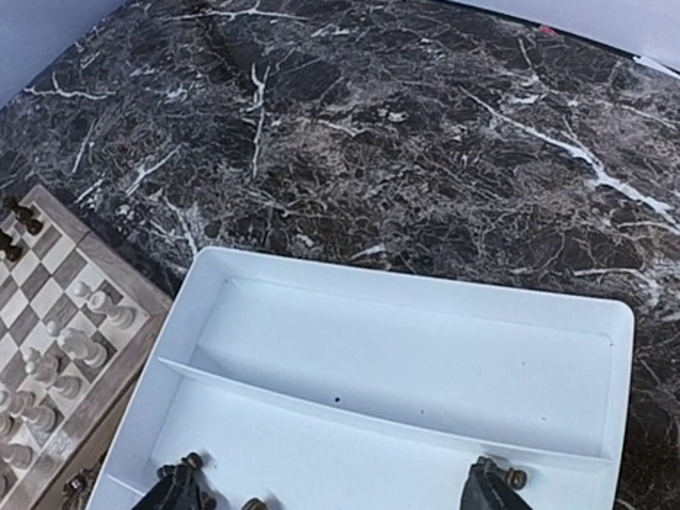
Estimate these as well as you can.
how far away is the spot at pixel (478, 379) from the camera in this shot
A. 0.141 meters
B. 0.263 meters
B
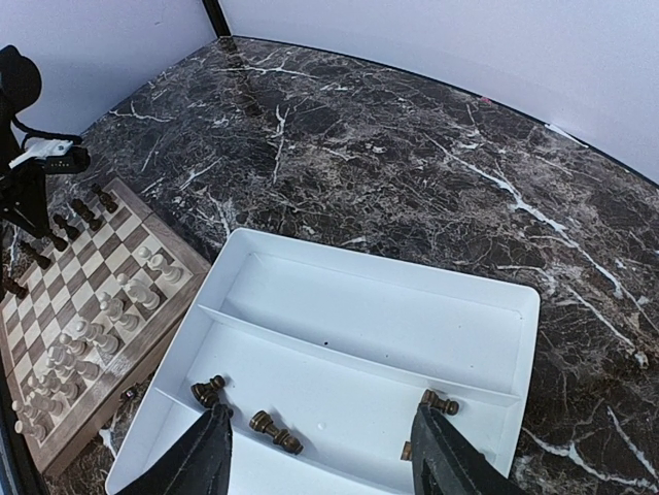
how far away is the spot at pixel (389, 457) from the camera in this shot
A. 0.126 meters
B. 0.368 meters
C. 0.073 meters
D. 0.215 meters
D
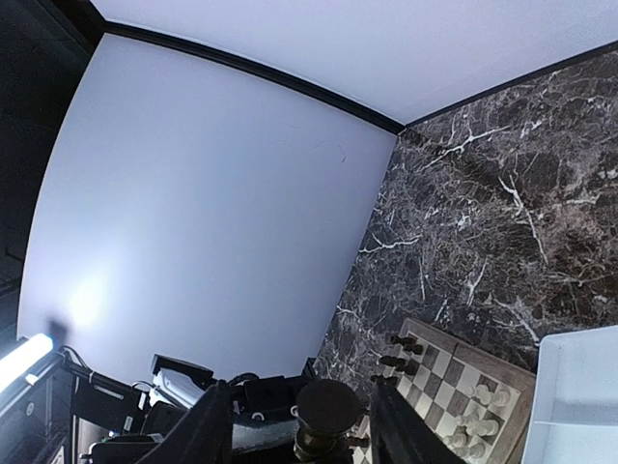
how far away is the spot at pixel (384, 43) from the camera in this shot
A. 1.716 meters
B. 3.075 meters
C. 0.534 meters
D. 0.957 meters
C
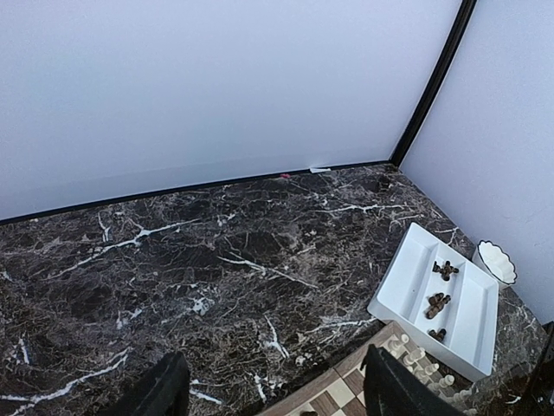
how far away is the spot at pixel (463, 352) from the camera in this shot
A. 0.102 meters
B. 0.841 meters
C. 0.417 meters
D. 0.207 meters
C
